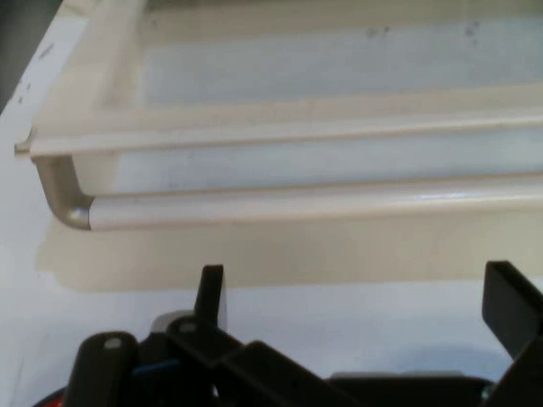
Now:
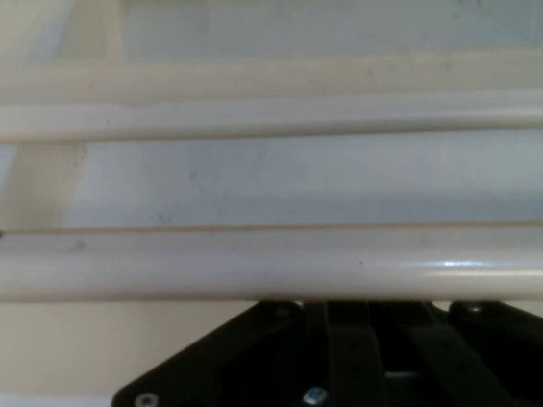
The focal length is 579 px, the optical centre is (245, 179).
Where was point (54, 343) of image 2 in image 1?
[107, 264]
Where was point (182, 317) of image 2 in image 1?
[187, 246]
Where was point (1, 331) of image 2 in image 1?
[73, 258]
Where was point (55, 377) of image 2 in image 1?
[109, 283]
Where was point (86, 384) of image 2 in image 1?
[129, 286]
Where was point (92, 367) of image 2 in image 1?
[132, 276]
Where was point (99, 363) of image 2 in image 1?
[137, 274]
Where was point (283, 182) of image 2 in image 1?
[252, 161]
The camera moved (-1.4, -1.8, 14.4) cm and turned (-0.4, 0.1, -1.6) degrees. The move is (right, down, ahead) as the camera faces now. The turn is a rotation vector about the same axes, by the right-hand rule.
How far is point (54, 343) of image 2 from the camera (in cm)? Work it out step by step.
Match in image 1: (107, 264)
Lens distortion: small
Without the rotation = (107, 264) rotated by (0.4, -0.1, 1.6) degrees = (104, 256)
Parallax in y = 256 - 343 = -87 px
Pixels from centre = 256 - 179 = 77 px
Depth = (focal length * move down - pixels from centre * move ahead) / parallax = (579 * (-1.8) - 77 * 14.4) / (-87) = (-1042.2 - 1108.8) / (-87) = -2151 / (-87) = 24.7 cm
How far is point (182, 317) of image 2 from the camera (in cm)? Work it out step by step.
Match in image 1: (187, 246)
Lens distortion: small
Without the rotation = (187, 246) rotated by (0.4, -0.1, 1.6) degrees = (184, 240)
Parallax in y = 240 - 317 = -77 px
Pixels from centre = 240 - 179 = 61 px
Depth = (focal length * move down - pixels from centre * move ahead) / parallax = (579 * (-1.8) - 61 * 14.4) / (-77) = (-1042.2 - 878.4) / (-77) = -1920.6 / (-77) = 24.9 cm
